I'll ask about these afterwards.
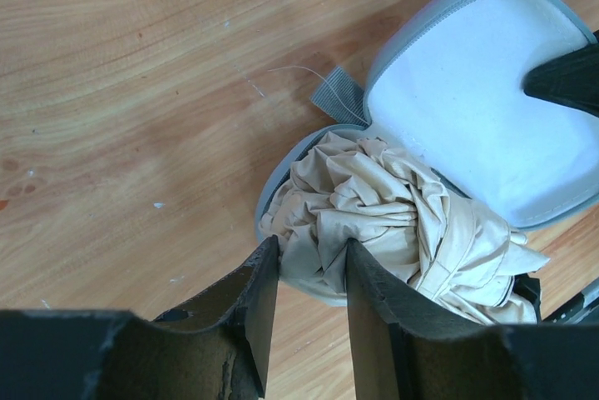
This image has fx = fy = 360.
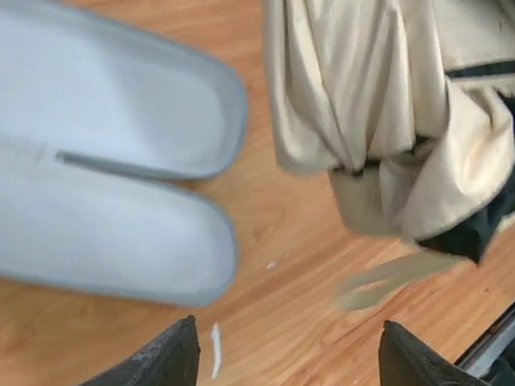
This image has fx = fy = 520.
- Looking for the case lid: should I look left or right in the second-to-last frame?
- right
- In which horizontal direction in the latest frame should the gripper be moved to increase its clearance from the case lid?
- right
